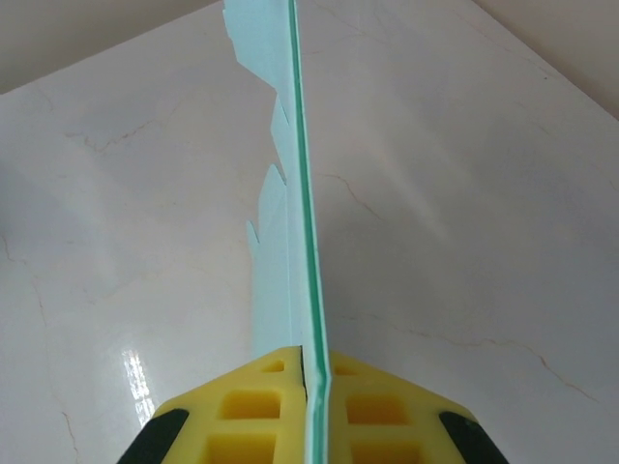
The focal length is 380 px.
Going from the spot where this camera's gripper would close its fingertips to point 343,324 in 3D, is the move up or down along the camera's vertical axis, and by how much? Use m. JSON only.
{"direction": "down", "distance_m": 0.052}

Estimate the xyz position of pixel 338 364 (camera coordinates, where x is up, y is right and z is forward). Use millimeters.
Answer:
(-29, 7, 82)

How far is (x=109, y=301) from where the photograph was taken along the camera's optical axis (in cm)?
40.0

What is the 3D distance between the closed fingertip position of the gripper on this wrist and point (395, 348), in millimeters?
264

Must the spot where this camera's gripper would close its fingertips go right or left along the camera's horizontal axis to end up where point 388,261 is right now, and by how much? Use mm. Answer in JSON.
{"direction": "right", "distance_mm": 78}

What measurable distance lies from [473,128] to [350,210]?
0.173 metres

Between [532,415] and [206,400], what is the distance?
0.328 m

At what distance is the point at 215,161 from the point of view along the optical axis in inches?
18.17

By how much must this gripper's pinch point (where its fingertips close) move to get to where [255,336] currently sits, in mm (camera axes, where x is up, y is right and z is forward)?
(-65, -50, 264)

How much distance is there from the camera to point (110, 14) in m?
0.600

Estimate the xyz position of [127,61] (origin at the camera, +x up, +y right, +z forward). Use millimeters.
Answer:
(261, -275, 575)

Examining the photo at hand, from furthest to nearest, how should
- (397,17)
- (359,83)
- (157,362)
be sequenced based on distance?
(397,17) > (359,83) > (157,362)

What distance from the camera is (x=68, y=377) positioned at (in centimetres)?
36.9

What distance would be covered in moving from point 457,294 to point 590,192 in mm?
174

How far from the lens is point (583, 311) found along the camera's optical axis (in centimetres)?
32.8

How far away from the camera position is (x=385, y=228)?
0.390 meters

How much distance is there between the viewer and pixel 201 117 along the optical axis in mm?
498

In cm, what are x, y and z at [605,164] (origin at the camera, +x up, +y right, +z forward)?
(6.9, 30.5, 38.5)

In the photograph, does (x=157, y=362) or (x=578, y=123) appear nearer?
(x=157, y=362)

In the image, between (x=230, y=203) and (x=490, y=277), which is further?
(x=230, y=203)

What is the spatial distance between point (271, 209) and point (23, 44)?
50.6 cm

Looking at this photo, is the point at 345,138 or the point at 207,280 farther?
the point at 345,138

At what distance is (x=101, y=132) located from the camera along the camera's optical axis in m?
0.515

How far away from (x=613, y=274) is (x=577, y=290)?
36 mm

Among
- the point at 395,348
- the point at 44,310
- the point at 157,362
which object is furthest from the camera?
the point at 44,310

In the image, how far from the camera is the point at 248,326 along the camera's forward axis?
366mm

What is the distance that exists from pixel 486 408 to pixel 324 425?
308 millimetres
